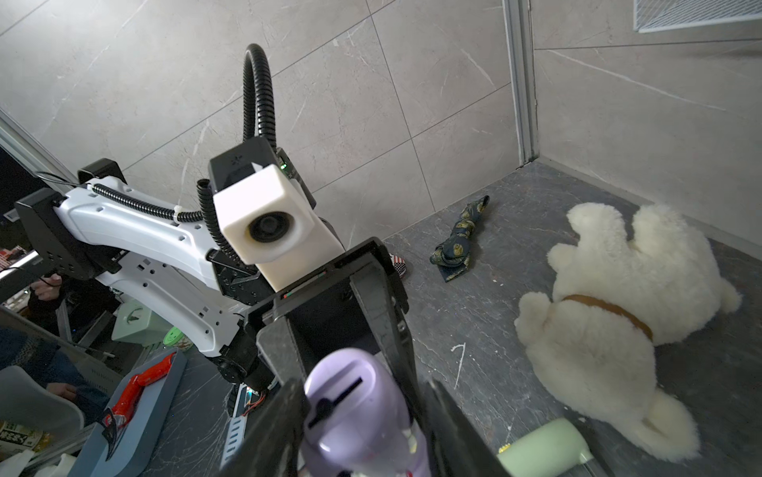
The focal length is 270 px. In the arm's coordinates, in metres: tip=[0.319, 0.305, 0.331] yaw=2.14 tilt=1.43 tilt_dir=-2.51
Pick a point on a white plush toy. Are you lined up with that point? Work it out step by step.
White plush toy: pixel (647, 287)
Going straight down, the gripper lands at: (368, 391)
Offset right in the picture ≈ 0.234 m
Offset up in the picture ≈ 0.159 m
Picture right, in the arm's axes = (cos(yaw), sin(yaw)) = (cos(2.14), sin(2.14)) = (-0.539, 0.842)
Picture up, in the arm's axes = (-sin(yaw), cos(yaw)) = (-0.842, -0.539)
Move = offset right * picture right + offset up * picture up = 0.234 * (-0.539, 0.842) + 0.159 * (-0.842, -0.539) = (-0.260, 0.111) m
Target = tip + move = (0.319, 0.305) + (-0.260, 0.111) = (0.059, 0.416) m
Distance to move = sqrt((-0.260)^2 + 0.111^2) = 0.283 m
Lined up (within 0.02 m)? 0.283 >= 0.02, so no
